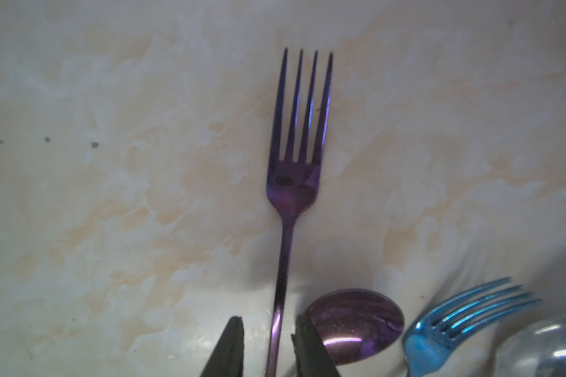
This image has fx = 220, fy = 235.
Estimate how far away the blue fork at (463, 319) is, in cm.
10.3
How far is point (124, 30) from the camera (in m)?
0.098
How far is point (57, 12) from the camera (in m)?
0.098
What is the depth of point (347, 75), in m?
0.097
